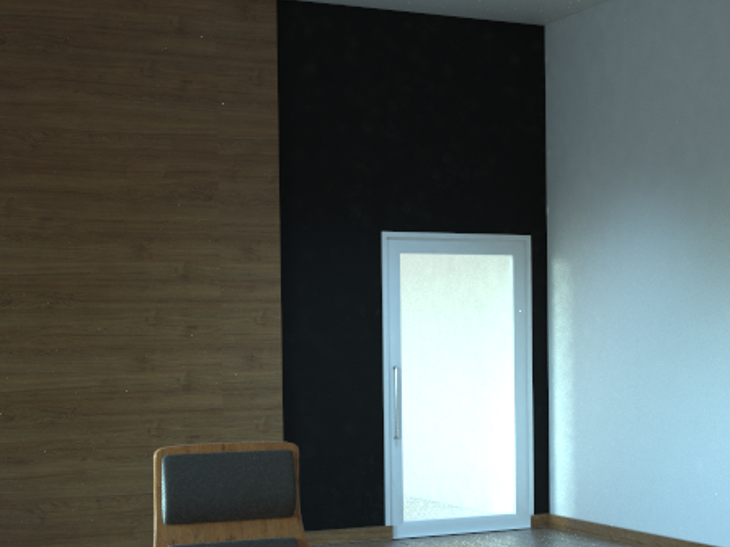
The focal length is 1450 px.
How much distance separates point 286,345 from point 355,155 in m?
1.41

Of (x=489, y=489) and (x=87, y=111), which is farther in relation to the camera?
(x=489, y=489)

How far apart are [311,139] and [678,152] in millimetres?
2494

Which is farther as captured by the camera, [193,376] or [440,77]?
[440,77]

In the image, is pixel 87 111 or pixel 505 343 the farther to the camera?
pixel 505 343

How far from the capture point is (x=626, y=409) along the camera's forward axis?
383 inches

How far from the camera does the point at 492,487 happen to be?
10.5 meters

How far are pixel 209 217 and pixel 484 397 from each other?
2.43 m

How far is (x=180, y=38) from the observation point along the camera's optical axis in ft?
31.4

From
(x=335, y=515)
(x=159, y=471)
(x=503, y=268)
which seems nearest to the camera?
(x=159, y=471)

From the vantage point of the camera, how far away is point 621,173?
32.2ft

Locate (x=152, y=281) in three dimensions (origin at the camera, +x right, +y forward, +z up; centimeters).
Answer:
(-136, 941, -6)

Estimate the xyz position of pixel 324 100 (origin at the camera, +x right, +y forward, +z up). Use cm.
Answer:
(-27, 1005, 118)

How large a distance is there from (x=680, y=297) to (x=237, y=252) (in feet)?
9.53

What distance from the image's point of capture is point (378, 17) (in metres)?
10.2

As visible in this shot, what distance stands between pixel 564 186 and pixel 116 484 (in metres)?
3.82

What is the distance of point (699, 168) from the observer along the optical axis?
9018 mm

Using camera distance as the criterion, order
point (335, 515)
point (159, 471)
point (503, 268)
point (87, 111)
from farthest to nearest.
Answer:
1. point (503, 268)
2. point (335, 515)
3. point (87, 111)
4. point (159, 471)

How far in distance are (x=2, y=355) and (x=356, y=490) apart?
2582 millimetres

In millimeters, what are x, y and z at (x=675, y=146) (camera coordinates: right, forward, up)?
(1991, 9261, 816)

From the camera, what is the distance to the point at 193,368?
948cm

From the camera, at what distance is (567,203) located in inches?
412

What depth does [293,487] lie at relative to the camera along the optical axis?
3.91m
